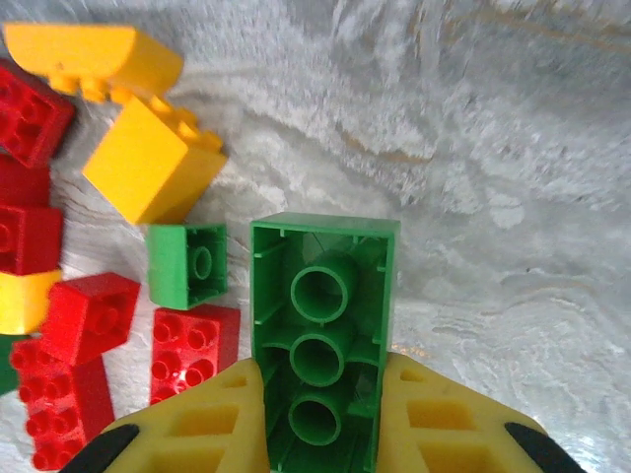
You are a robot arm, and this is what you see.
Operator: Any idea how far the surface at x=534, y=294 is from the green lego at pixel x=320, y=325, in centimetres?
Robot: Roughly 9.5 centimetres
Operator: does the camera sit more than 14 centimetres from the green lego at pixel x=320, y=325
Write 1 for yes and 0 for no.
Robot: 0
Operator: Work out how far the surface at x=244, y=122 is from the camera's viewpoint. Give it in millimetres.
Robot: Roughly 166 millimetres
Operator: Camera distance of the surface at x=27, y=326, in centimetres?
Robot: Roughly 18.7 centimetres
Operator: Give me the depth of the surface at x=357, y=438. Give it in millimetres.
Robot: Roughly 96 millimetres
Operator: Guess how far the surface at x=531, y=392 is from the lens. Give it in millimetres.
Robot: Roughly 144 millimetres
